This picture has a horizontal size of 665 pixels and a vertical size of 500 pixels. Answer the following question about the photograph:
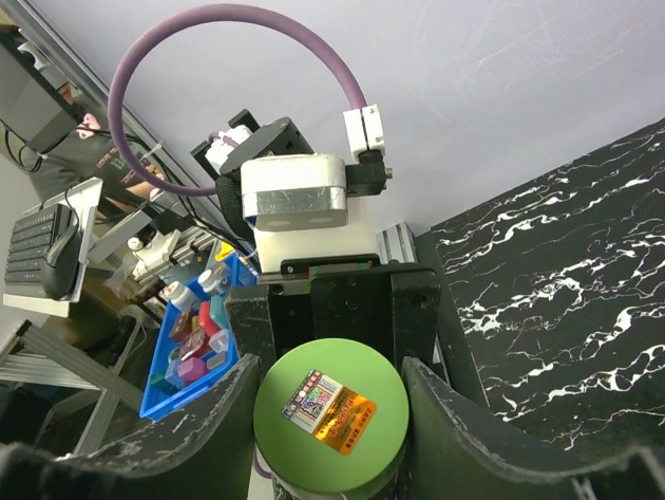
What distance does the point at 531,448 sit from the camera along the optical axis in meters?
0.07

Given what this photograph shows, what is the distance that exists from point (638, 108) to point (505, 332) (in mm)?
470

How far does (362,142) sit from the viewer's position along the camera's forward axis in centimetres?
16.6

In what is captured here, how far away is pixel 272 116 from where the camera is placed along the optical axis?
2.212 ft

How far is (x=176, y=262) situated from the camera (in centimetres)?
117.8

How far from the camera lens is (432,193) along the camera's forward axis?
2.598ft

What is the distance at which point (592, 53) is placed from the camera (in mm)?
629

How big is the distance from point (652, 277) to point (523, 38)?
1.288 ft

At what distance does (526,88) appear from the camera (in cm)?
66.5

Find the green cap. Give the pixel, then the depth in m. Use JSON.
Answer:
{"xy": [330, 426], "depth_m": 0.118}

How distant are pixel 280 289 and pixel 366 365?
0.275 feet

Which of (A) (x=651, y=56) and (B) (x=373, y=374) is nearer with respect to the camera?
(B) (x=373, y=374)

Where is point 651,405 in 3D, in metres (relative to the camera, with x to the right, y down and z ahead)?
(0.302, 0.147, 0.381)

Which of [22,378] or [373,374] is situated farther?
[22,378]

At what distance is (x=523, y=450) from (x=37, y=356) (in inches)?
78.44

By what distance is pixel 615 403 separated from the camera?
39.8cm

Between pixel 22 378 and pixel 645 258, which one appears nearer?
pixel 645 258

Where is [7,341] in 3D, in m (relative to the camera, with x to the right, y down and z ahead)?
(-1.195, 0.338, 1.515)
